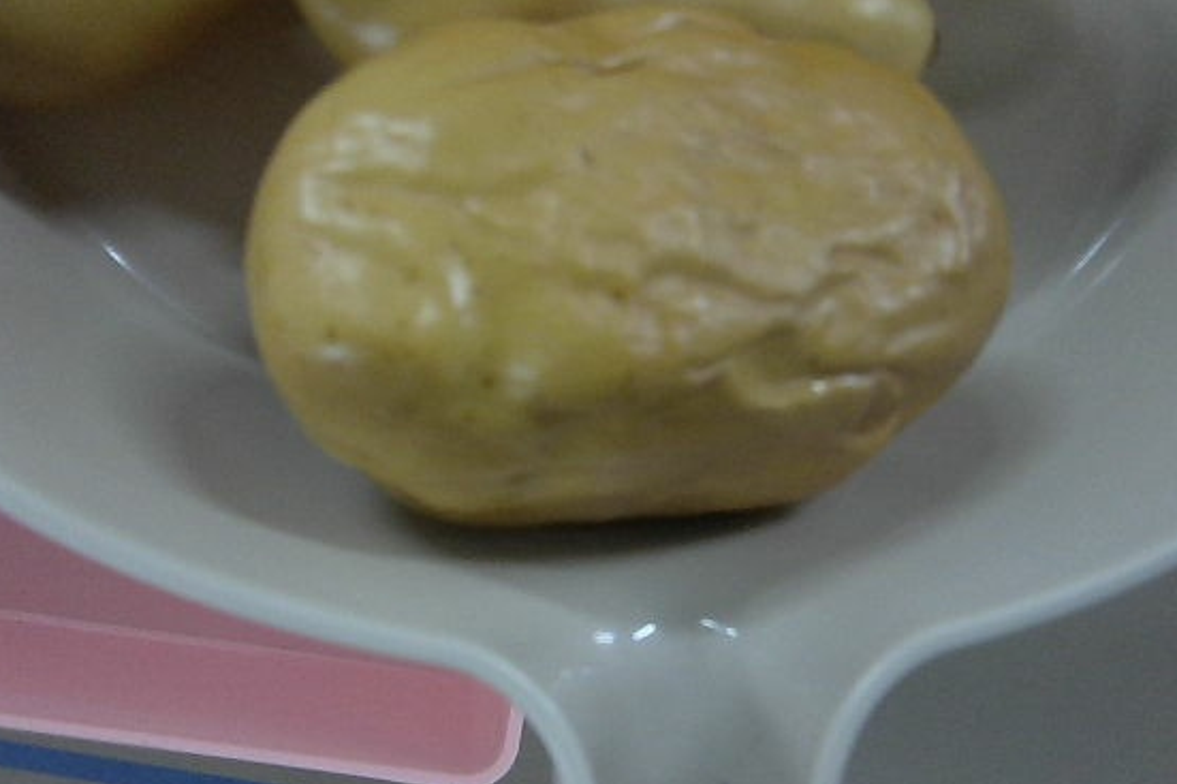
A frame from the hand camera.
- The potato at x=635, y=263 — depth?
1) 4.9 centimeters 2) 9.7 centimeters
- 2)
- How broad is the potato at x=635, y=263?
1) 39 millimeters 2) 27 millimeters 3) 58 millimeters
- 3)
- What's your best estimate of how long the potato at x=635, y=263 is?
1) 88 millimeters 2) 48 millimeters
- 1)
